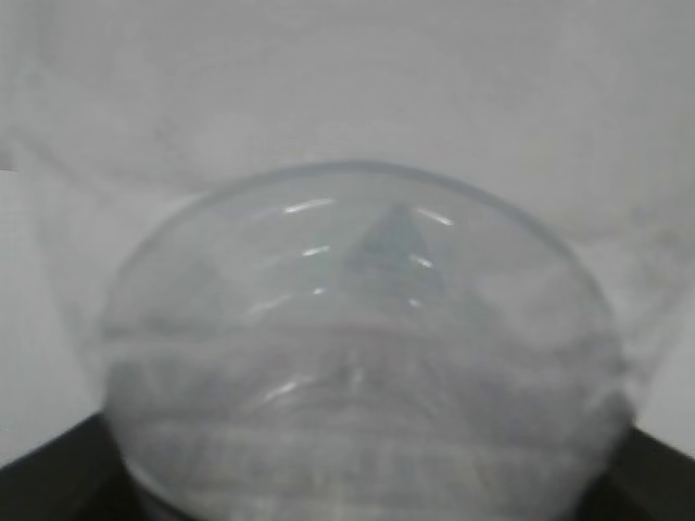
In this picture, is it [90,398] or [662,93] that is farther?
[662,93]

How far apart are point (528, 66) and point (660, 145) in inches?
3.66

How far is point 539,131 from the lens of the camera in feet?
1.021

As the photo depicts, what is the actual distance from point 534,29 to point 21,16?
0.286 metres

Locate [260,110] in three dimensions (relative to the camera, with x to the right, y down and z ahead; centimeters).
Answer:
(-5.4, -7.9, 32.3)

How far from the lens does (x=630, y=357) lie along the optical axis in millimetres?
247

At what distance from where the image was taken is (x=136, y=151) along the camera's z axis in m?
0.349

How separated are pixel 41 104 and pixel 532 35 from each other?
0.296m

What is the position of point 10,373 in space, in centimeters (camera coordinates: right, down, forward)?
(-13.4, 5.3, 21.2)

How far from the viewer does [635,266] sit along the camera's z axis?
0.312 metres

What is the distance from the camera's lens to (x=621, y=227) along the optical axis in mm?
340

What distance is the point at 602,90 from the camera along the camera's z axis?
295 mm

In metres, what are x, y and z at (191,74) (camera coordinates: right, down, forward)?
(-0.093, -0.098, 0.316)

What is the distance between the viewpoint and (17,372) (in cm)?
21.3

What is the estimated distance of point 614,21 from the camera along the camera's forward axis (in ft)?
0.901

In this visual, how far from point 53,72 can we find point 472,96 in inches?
9.84

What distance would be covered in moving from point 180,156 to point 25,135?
0.340 feet

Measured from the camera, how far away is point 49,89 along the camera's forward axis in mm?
331

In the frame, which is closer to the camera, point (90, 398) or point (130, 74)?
point (90, 398)

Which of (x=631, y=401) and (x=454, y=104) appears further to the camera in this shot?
(x=454, y=104)
